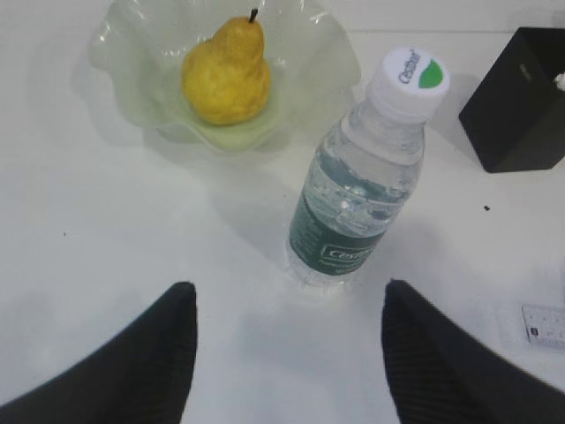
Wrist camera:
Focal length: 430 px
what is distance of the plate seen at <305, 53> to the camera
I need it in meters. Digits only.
0.426
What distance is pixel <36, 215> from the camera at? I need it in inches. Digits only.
12.1
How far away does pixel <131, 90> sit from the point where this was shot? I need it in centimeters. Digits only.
36.8
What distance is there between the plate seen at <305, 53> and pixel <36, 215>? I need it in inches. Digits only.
10.8
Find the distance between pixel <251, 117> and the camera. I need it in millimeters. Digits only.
382
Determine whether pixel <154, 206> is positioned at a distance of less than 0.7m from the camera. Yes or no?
yes
